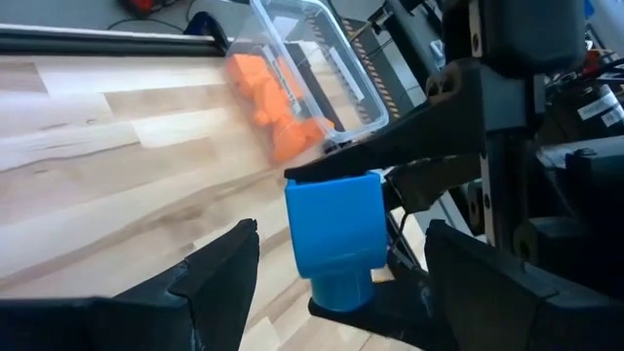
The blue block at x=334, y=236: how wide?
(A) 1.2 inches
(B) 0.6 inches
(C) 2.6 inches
(A)
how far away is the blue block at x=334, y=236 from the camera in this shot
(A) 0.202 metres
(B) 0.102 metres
(B)
